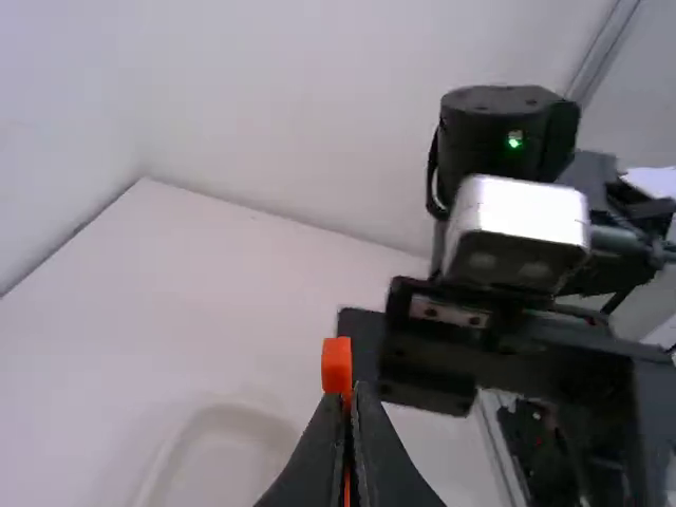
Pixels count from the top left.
Checking: how far is the spot at pixel (175, 29) from my camera right now? Answer: Depth: 73.5 cm.
I need to know which of the spot at pixel (332, 20) and the spot at pixel (23, 29) is farther from the camera. Answer: My answer is the spot at pixel (332, 20).
How distant is the spot at pixel (115, 194) from the spot at pixel (487, 259)? Answer: ~82.0 cm
Please identify which of the spot at pixel (4, 265) and the spot at pixel (115, 194) is nearest the camera. Answer: Pretty sure it's the spot at pixel (4, 265).
How much more depth does the spot at pixel (344, 45) have than the spot at pixel (487, 259)? Answer: My estimate is 61.1 cm.
